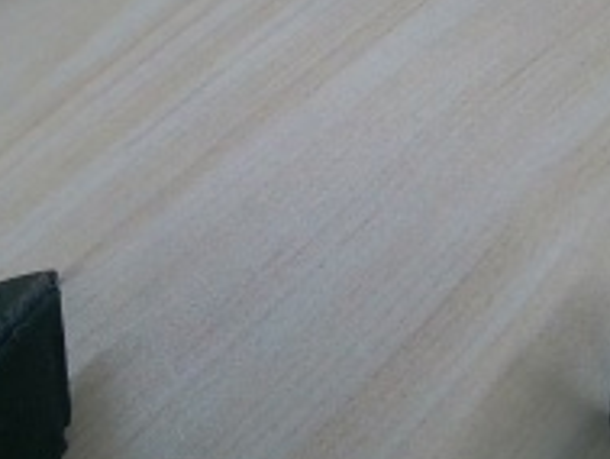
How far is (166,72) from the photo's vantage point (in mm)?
138

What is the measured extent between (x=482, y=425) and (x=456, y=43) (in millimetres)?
77

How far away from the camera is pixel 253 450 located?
0.333ft

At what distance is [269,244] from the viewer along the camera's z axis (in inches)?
4.69

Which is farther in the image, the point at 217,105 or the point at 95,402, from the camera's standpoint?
the point at 217,105

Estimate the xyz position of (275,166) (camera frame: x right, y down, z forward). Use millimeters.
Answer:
(-5, -11, 127)

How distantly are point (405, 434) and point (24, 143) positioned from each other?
0.09 meters

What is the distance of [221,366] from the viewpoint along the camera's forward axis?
0.353 feet

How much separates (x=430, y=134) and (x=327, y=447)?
6.1cm

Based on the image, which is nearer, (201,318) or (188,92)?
(201,318)

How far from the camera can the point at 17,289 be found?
0.08 metres

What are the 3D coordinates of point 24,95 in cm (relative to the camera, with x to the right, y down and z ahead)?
(-5.4, -2.6, 13.4)

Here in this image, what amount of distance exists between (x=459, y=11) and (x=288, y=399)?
9.0cm

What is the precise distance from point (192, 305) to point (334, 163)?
37 mm

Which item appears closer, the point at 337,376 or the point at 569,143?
the point at 337,376

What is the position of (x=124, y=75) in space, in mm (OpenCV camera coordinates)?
(-35, -30, 137)

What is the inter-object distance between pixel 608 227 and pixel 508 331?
2.8cm

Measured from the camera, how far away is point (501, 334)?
11.2cm

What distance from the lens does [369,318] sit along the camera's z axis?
0.11m

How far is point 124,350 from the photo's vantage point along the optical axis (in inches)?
4.27

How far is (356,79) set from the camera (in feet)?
0.45
